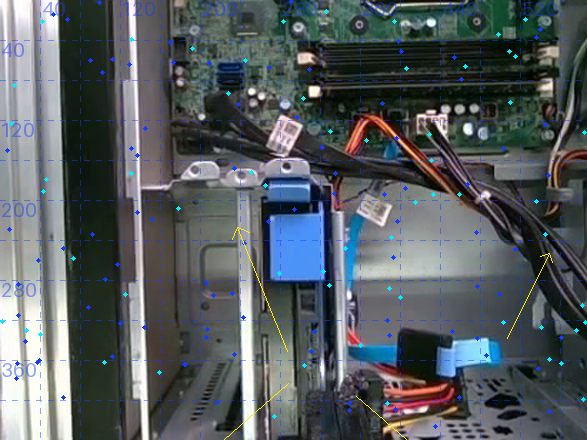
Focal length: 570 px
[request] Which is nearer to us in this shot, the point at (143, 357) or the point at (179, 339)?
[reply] point at (143, 357)
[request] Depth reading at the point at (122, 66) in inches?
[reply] 8.2
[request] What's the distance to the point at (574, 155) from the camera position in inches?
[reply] 13.1
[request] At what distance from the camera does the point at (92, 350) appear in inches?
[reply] 8.3
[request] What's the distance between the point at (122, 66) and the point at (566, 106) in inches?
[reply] 10.8
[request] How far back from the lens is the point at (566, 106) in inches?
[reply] 13.7
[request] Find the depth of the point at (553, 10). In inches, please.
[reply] 13.8
